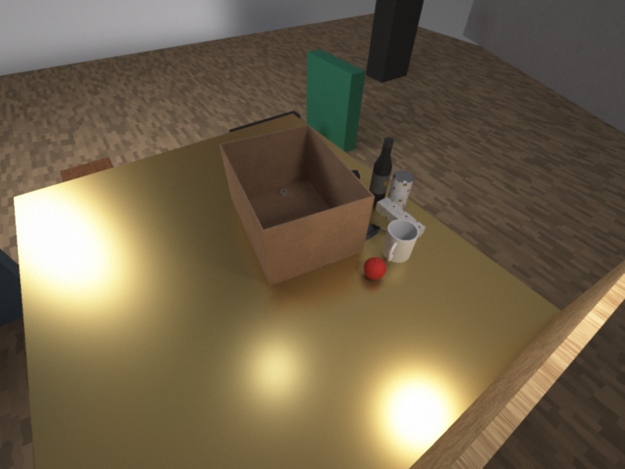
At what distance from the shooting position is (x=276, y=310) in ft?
2.64

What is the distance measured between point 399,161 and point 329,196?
1.66 meters

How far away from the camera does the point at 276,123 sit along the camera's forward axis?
1478mm

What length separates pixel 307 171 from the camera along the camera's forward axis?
3.799ft

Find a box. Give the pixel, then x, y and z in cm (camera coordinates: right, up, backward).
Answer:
(396, 213), at (27.5, 7.0, -101.1)

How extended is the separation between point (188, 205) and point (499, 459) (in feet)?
4.88

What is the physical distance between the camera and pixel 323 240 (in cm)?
81.9

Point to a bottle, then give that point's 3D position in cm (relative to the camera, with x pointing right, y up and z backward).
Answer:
(382, 171), at (22.7, 20.4, -100.2)

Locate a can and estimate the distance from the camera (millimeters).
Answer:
[401, 187], 1007 millimeters

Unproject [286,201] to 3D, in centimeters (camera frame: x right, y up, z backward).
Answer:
(-9.3, 11.8, -109.2)

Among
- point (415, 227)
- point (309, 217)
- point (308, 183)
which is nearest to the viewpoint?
point (309, 217)

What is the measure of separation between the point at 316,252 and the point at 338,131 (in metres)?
1.87

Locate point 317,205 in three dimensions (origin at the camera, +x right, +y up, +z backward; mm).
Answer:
(18, 103, -1082)

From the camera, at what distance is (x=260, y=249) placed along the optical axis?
811 mm

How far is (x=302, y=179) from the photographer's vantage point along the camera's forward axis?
3.853 feet

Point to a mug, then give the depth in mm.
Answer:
[397, 245], 868 mm

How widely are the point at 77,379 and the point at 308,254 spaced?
0.59 m

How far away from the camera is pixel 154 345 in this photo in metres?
0.74

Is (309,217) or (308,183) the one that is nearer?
(309,217)

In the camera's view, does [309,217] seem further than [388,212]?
No

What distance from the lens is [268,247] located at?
0.74 meters
